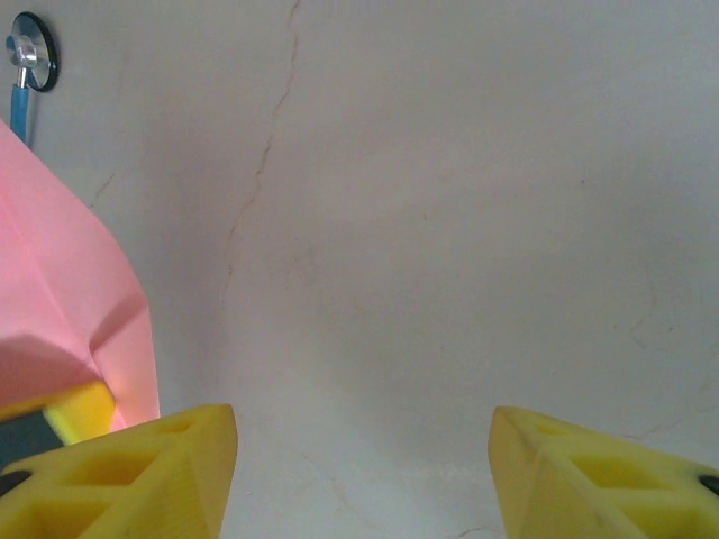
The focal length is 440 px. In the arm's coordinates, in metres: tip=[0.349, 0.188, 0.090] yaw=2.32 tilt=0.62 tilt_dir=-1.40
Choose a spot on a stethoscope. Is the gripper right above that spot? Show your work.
Stethoscope: at (30, 47)
Going straight down, the gripper lands at: (473, 337)
Offset right in the image ≈ -0.279 m
Offset up in the image ≈ 0.143 m
Image right, in the arm's axes = (cos(yaw), sin(yaw)) = (cos(2.32), sin(2.32)) = (-0.681, 0.732)
Image up, in the arm's axes = (-sin(yaw), cos(yaw)) = (-0.732, -0.681)
Move = offset right · image right + offset up · image up = -0.279 · (-0.681, 0.732) + 0.143 · (-0.732, -0.681) = (0.085, -0.302) m
Goal = tip + move = (0.349, 0.188) + (0.085, -0.302) = (0.434, -0.114) m
Length of the move = √(0.085² + (-0.302)²) = 0.314 m
Lined up (within 0.02 m)? 0.314 ≥ 0.02, so no
